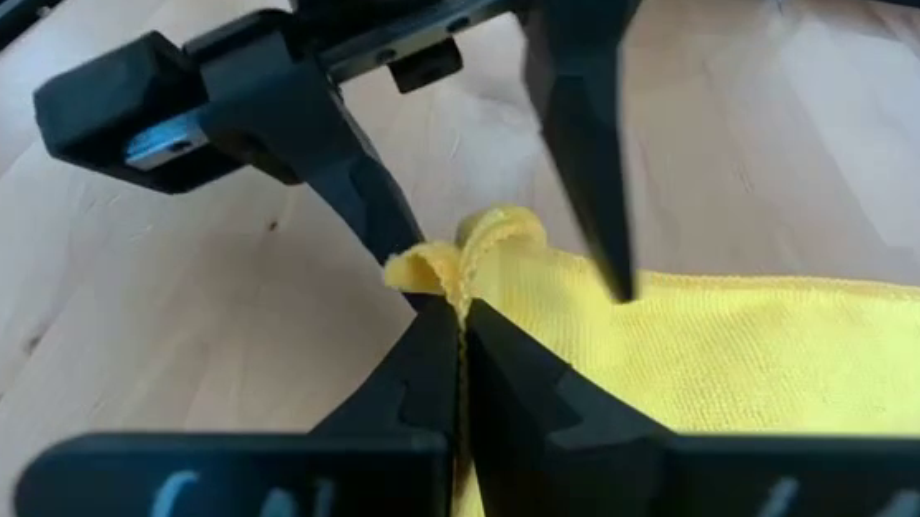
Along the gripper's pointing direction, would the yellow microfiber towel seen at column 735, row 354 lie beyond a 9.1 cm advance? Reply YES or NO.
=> NO.
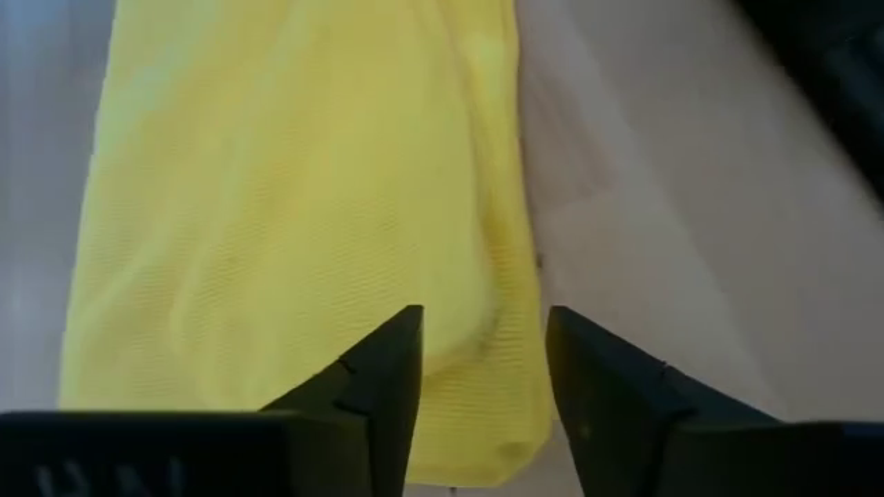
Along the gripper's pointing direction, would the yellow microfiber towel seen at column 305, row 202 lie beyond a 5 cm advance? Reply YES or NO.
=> YES.
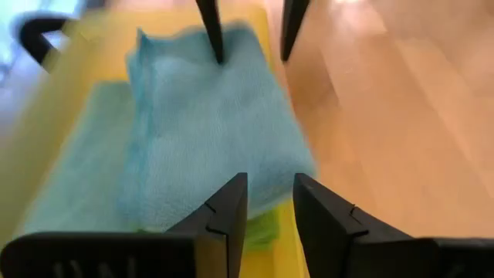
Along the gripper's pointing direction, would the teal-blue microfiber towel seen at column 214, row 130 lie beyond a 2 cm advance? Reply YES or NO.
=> YES.
